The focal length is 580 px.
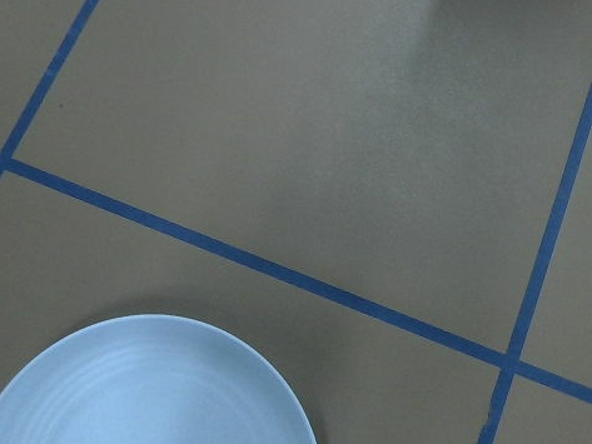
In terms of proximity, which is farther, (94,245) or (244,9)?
(244,9)

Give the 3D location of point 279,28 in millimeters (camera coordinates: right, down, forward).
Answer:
(-13, -157, 465)

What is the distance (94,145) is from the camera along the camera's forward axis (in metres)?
0.45

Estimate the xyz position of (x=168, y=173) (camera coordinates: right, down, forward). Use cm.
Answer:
(-9.7, -3.7, 44.1)

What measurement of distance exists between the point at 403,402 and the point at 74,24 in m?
0.39

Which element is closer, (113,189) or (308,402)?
(308,402)

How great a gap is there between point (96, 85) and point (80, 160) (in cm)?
6.2

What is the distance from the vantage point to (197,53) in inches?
18.19

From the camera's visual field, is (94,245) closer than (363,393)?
No

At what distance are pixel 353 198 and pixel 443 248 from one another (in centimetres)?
7.6

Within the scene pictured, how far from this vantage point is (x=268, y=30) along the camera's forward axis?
465 mm

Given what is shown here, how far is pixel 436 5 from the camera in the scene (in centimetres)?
46.7

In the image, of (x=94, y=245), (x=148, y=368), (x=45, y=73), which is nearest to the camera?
(x=148, y=368)

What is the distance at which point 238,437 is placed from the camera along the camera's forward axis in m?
0.40

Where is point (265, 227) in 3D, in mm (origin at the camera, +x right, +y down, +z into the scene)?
(-22, 4, 431)

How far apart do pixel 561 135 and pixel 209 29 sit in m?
0.29

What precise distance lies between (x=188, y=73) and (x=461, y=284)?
0.27 m

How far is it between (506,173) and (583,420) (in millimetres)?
183

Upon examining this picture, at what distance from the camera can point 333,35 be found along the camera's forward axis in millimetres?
463

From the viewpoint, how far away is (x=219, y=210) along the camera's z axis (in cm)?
43.4

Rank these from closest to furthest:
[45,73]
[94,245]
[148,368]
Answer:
1. [148,368]
2. [94,245]
3. [45,73]

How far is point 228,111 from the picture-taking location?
45.1 cm

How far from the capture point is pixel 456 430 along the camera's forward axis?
0.40 metres
